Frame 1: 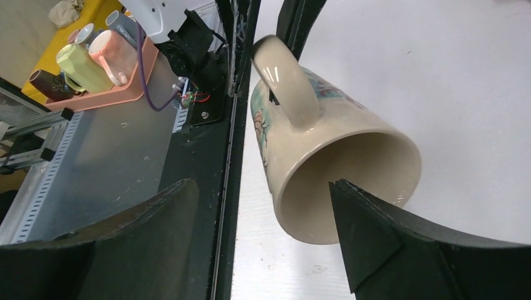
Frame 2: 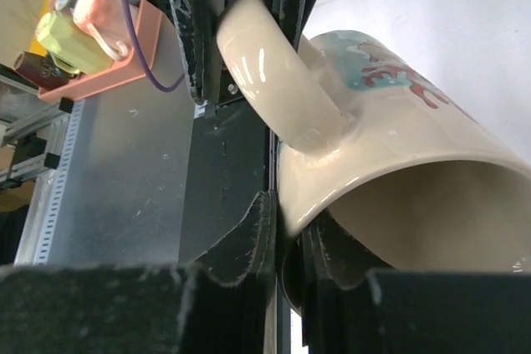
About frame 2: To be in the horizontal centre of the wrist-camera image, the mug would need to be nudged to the left.
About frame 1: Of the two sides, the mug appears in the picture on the left.
